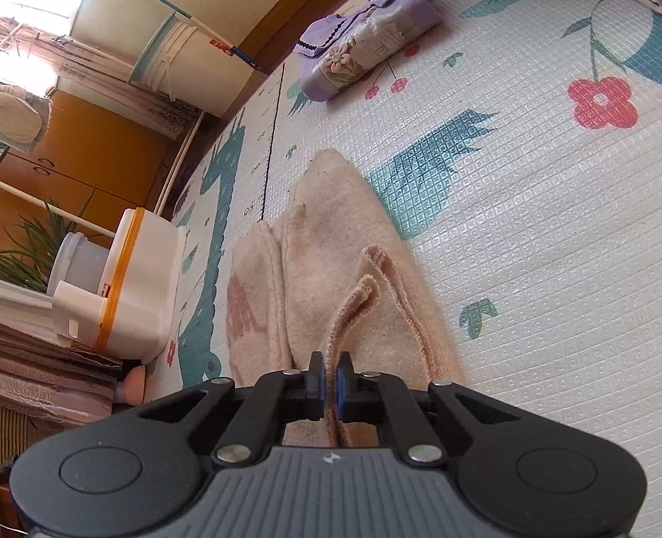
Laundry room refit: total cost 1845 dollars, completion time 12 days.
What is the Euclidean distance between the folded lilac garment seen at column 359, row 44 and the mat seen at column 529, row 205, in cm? Approximately 30.9 centimetres.
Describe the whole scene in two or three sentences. A dark gripper reaches toward a folded beige fuzzy cloth lying on a pale textured mat printed with plants, flowers and teal shapes. A folded lilac item with a flower design lies farther back on the mat. Off to the left are white containers, a green plant, wooden cabinets and curtains near a bright window.
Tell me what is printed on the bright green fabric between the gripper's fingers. The fabric there is beige, not green.
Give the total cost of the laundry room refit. The total cost of the refit is 1845 dollars.
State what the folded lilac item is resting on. On the pale printed mat.
